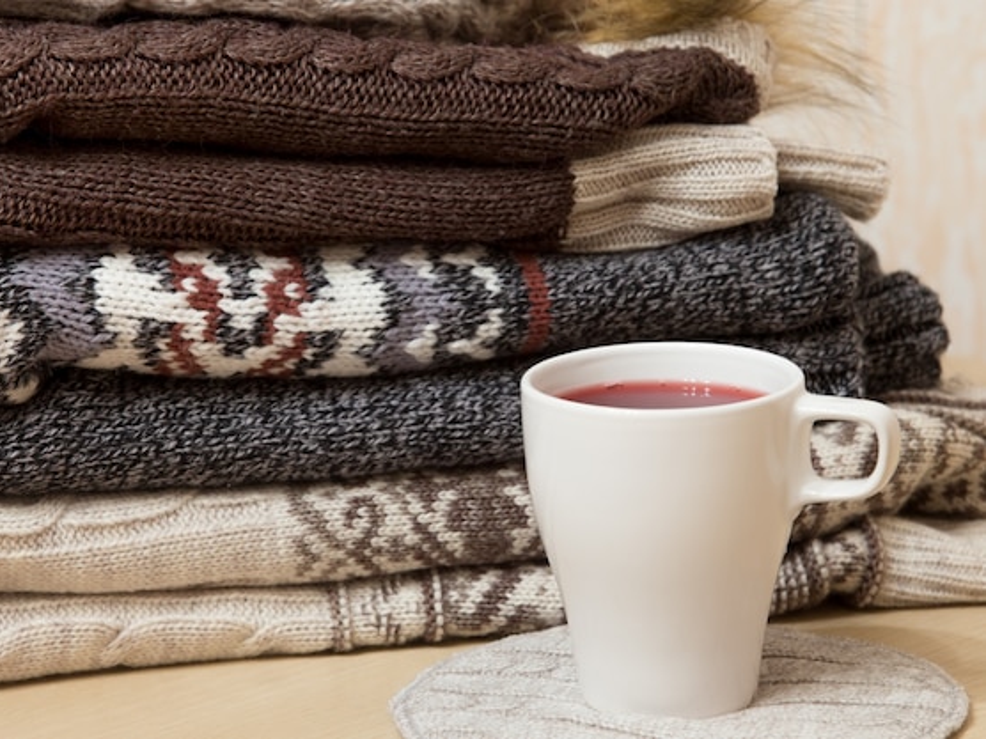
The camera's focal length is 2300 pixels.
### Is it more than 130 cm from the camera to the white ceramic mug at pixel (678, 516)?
no

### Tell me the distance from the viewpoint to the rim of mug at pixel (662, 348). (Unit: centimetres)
75.5 cm

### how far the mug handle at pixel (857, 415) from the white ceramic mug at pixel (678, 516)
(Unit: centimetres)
6.6 cm

